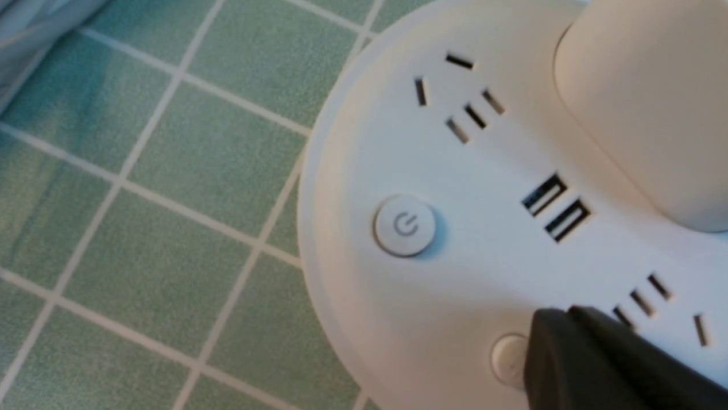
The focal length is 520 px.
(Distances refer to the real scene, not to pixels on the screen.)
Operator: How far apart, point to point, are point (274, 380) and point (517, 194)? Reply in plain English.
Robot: 8.7 cm
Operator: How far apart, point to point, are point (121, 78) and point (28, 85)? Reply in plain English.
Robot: 2.9 cm
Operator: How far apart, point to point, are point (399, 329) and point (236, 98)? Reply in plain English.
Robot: 9.1 cm
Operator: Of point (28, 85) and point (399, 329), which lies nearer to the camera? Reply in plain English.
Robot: Point (399, 329) is nearer.
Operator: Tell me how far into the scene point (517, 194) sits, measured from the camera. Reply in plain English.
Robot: Around 13.3 cm.
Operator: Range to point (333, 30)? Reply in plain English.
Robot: 17.3 cm or so.
